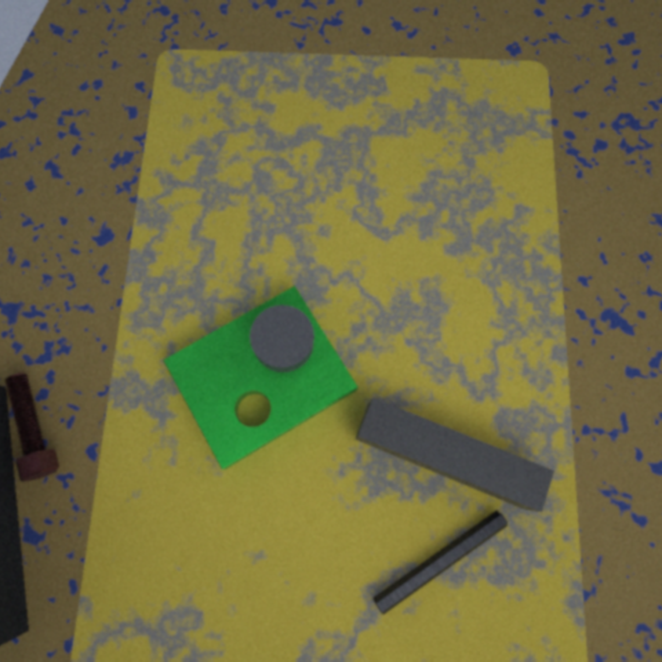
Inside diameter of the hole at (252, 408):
1.9 centimeters
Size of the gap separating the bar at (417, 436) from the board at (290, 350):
0.9 centimeters
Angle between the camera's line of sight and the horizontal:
75°
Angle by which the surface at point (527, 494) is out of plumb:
90°
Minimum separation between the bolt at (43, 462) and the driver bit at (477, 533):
17.7 centimeters
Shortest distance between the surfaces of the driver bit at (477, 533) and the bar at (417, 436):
0.6 centimeters
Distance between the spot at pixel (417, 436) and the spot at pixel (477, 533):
5.9 centimeters
